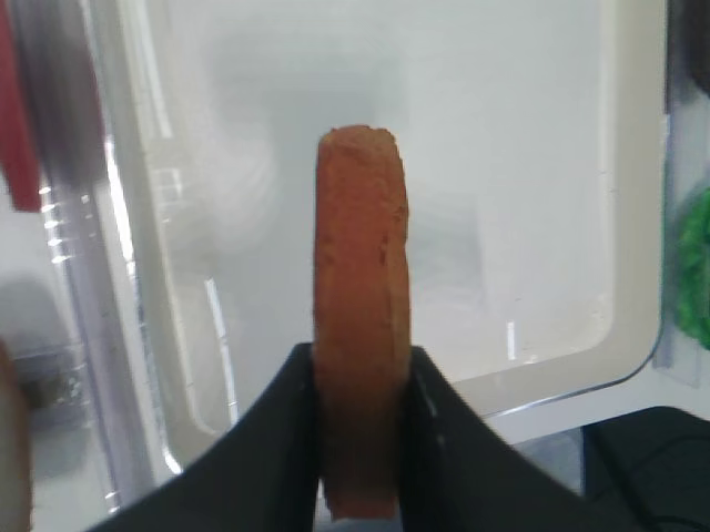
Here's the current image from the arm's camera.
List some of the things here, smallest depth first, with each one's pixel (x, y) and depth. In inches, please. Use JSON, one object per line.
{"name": "brown rounded object", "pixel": [362, 318], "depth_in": 3.5}
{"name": "brown rounded object", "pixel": [16, 492], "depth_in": 8.2}
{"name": "white plastic tray", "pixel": [528, 134], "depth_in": 10.7}

